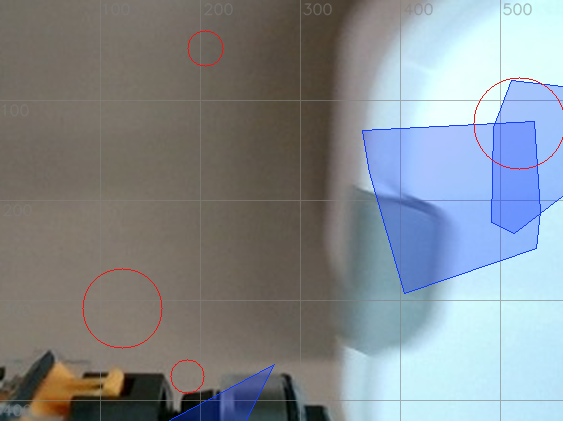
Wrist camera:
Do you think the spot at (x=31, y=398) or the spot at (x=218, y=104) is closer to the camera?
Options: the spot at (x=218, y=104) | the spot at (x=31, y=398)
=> the spot at (x=31, y=398)
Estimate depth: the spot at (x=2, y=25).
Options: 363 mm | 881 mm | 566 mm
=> 363 mm
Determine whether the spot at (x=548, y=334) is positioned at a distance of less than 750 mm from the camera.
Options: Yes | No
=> Yes
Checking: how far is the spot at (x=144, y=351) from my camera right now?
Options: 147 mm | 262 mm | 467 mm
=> 467 mm
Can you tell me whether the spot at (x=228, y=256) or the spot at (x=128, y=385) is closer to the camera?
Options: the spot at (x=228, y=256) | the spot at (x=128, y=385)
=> the spot at (x=128, y=385)
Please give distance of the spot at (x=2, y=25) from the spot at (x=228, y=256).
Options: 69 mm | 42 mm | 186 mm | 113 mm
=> 186 mm
